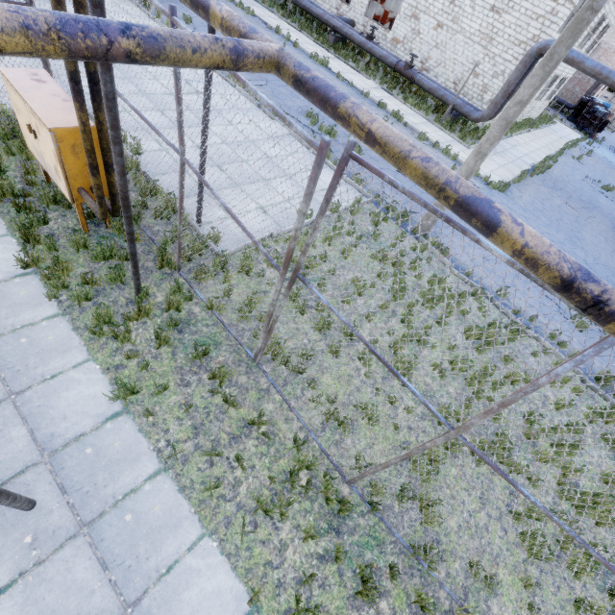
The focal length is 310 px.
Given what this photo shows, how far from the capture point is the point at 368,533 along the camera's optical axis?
4500 mm

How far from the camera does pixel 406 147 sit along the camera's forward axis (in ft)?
4.51

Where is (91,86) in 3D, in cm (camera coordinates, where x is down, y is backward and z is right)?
(-266, -370, -259)

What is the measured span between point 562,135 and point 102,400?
46.1 m

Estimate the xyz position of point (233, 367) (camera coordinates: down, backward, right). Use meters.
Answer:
(1.05, -5.36, -1.28)

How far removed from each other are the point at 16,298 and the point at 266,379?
4.17 metres

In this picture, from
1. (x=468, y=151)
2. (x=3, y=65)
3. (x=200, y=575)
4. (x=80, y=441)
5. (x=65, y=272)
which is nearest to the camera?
(x=200, y=575)

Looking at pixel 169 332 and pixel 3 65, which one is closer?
pixel 169 332

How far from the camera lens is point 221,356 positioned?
17.7 ft

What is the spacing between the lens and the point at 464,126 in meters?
19.8

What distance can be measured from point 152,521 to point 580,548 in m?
7.13

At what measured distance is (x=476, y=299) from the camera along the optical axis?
8.94 metres

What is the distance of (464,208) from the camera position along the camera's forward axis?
1.30 meters

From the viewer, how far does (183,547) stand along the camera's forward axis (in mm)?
3766

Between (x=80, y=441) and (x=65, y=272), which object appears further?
(x=65, y=272)

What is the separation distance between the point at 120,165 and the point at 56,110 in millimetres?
2315

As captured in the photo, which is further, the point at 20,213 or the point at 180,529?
the point at 20,213

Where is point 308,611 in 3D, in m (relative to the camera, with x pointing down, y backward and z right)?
(3.59, -3.63, 0.02)

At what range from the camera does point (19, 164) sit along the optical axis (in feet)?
21.4

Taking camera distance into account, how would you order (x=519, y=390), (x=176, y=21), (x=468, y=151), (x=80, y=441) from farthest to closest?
(x=468, y=151) > (x=80, y=441) > (x=176, y=21) > (x=519, y=390)

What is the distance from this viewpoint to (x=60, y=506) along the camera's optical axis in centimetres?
363

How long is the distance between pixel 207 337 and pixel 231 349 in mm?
477

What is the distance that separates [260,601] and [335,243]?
23.7ft
